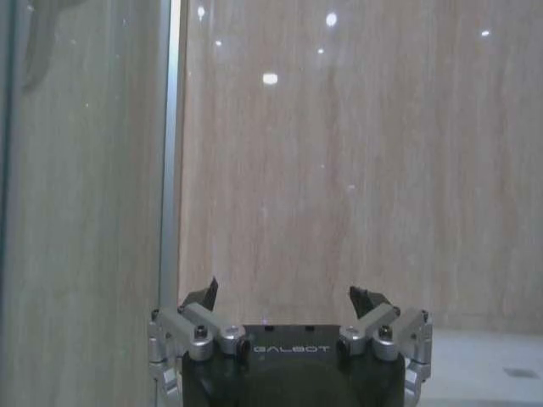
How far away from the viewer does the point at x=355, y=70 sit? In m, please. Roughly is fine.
0.65 m.
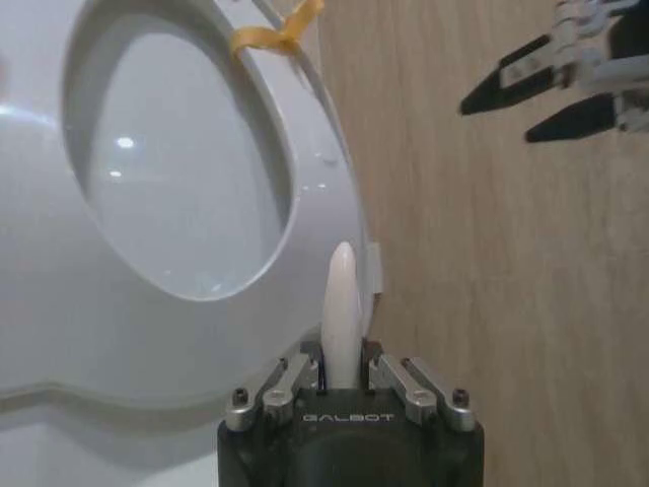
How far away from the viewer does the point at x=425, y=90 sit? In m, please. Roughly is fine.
0.69 m.
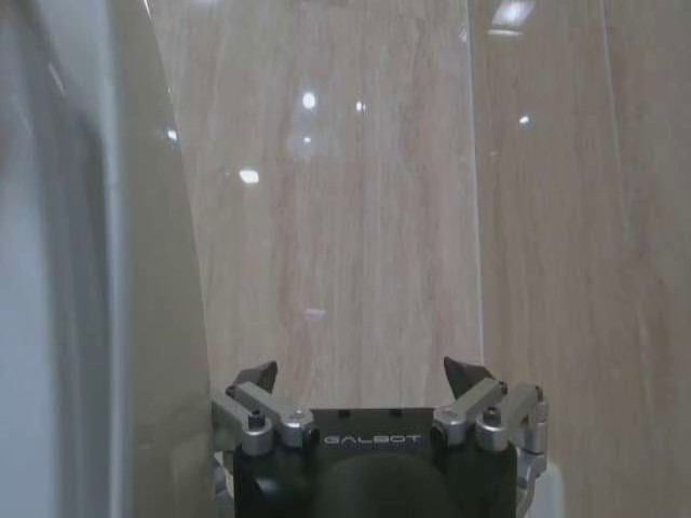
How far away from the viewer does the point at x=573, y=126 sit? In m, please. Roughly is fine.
0.37 m.
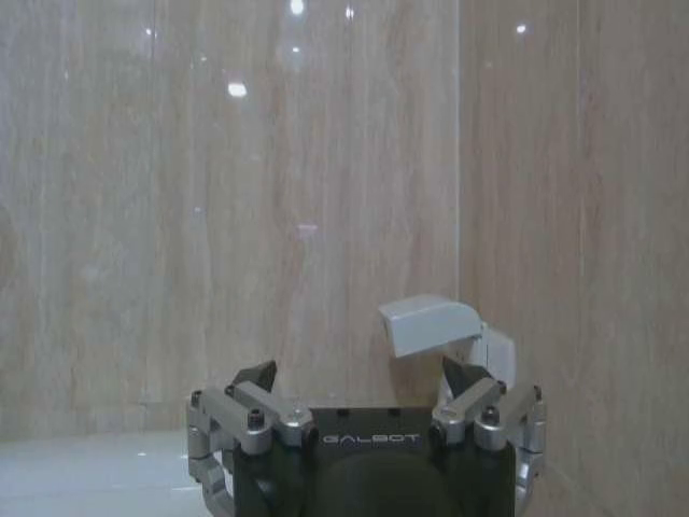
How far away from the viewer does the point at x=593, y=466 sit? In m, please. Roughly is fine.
0.32 m.
